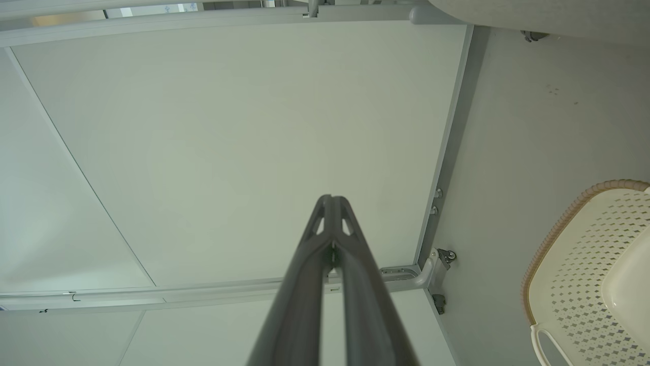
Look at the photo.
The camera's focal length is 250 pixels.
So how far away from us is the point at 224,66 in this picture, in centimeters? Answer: 65.4 centimeters
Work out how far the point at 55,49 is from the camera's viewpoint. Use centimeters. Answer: 60.0 centimeters
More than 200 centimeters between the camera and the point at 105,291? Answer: Nope
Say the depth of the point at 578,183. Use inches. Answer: 18.0 inches
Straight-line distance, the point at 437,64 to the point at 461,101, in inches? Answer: 6.2 inches
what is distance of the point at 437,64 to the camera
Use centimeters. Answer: 67.9 centimeters
